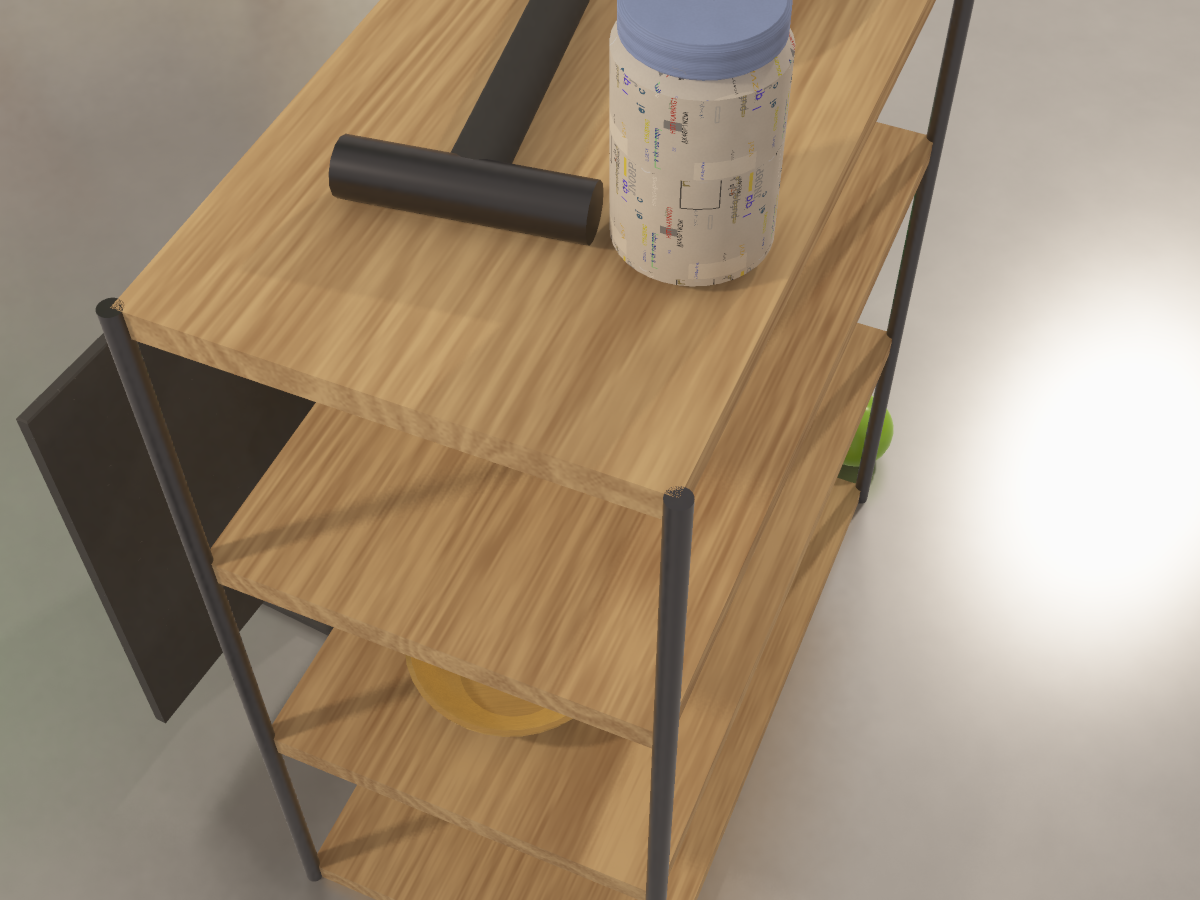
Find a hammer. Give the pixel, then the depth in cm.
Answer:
(485, 149), 62.9 cm

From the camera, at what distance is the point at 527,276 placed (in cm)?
61.7

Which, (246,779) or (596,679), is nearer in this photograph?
(596,679)

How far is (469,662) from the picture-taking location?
0.706 metres

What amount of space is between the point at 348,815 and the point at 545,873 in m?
0.141

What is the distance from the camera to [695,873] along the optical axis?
1.009 metres

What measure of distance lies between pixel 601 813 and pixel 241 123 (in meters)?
0.927

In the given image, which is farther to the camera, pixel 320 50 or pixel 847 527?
pixel 320 50

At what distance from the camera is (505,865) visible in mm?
1013

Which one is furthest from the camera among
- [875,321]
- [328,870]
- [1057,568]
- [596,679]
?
[875,321]

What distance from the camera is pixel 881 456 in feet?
4.028

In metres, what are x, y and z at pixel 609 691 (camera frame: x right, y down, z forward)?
(0.004, 0.110, 0.696)

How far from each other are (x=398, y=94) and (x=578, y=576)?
0.240m

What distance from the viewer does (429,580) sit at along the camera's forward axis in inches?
28.94

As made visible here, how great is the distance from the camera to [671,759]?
688 millimetres

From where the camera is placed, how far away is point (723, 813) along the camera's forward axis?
3.399 ft

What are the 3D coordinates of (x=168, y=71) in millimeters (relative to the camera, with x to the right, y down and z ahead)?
(-444, -390, 1576)

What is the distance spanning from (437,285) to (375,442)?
0.193 m
